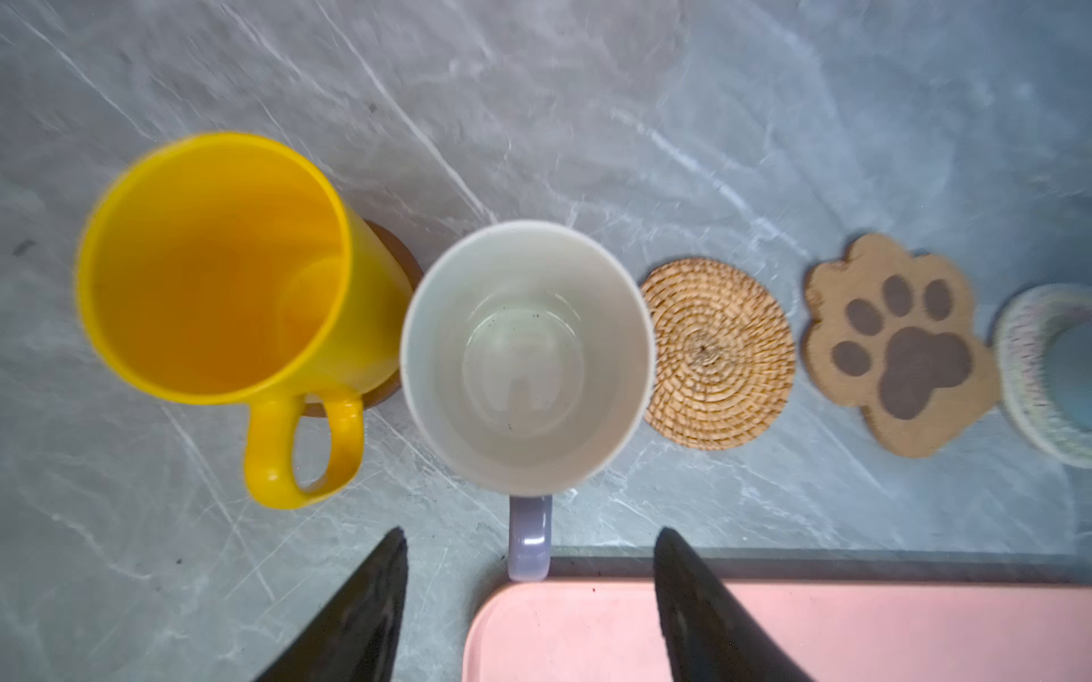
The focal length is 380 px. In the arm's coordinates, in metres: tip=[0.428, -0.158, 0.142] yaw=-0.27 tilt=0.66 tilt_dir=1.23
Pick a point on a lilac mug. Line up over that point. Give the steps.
Lilac mug: at (526, 354)
Spot straight below the gripper: (522, 513)
Gap right in the picture ~ 0.005 m
Gap up in the picture ~ 0.065 m
Picture right, in the arm's axes = (cos(yaw), sin(yaw)) = (cos(-0.27), sin(-0.27)) = (0.964, -0.267)
Picture up, in the arm's axes = (-sin(yaw), cos(yaw)) = (0.267, 0.964)
Move = gap right * picture right + gap up * picture up = 0.005 * (0.964, -0.267) + 0.065 * (0.267, 0.964) = (0.022, 0.061) m
Target = tip + move = (0.428, -0.158) + (0.022, 0.061) = (0.450, -0.097) m
Length of the move = sqrt(0.022**2 + 0.061**2) = 0.065 m
Already lined up (within 0.02 m)? 0.065 >= 0.02, so no
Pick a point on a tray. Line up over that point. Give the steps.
Tray: at (828, 638)
Spot straight below the gripper: (522, 513)
Gap right in the picture ~ 0.170 m
Gap up in the picture ~ -0.081 m
Picture right, in the arm's axes = (cos(yaw), sin(yaw)) = (cos(-0.27), sin(-0.27)) = (0.964, -0.267)
Picture up, in the arm's axes = (-sin(yaw), cos(yaw)) = (0.267, 0.964)
Move = gap right * picture right + gap up * picture up = 0.170 * (0.964, -0.267) + (-0.081) * (0.267, 0.964) = (0.142, -0.123) m
Target = tip + move = (0.428, -0.158) + (0.142, -0.123) = (0.570, -0.281) m
Length of the move = sqrt(0.142**2 + (-0.123)**2) = 0.188 m
Already lined up (within 0.02 m)? 0.188 >= 0.02, so no
